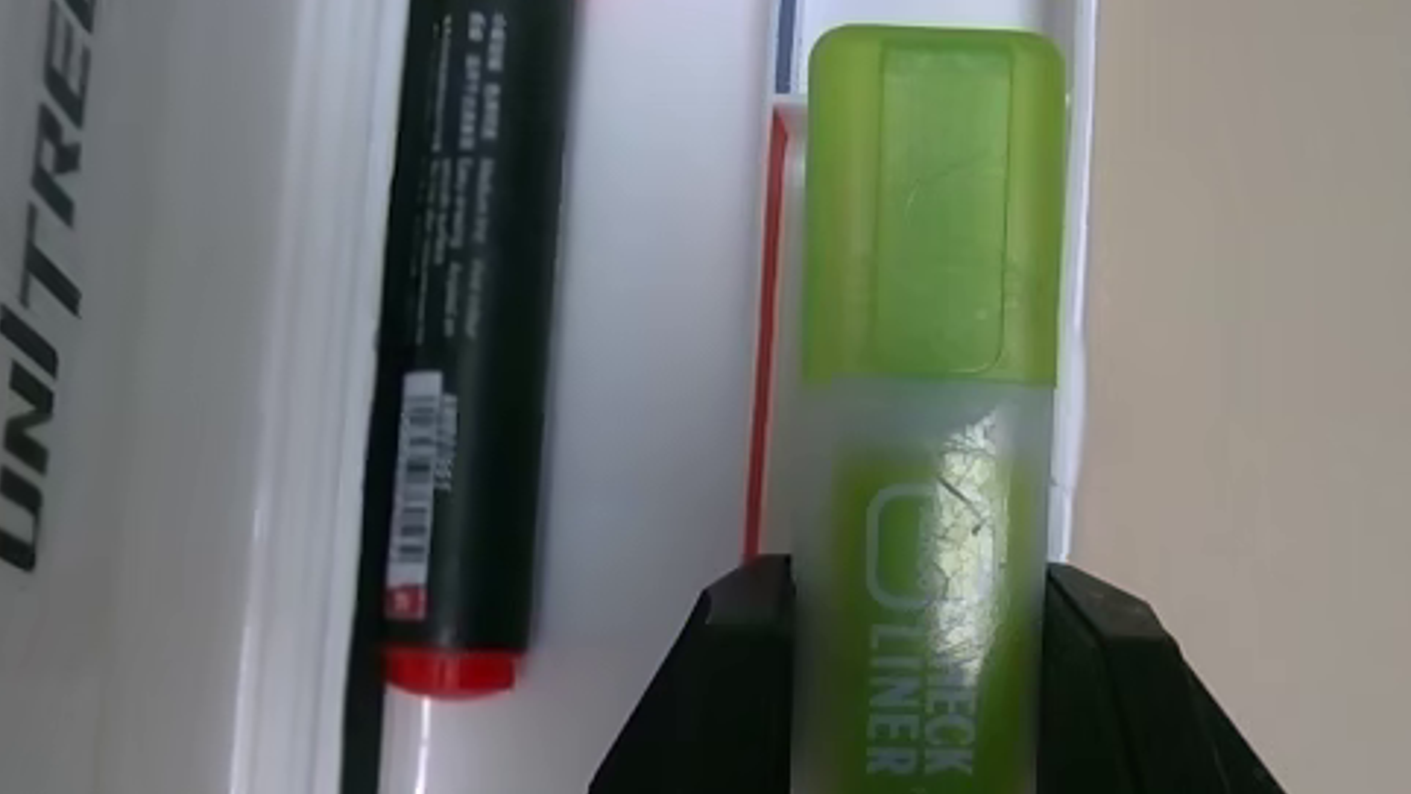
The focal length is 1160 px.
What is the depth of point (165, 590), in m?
0.110
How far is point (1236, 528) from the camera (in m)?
0.145
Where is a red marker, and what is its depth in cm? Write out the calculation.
Pixel: (475, 326)
Opposite edges: (411, 267), (551, 277)
Size in pixels = √((551 - 411)² + (277 - 267)²) = 140 px
Real size ≈ 1.7 cm
Distance = focal length × real size / size in pixels = 1160 × 1.7 / 140 = 14.1 cm
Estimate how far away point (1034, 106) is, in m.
0.109
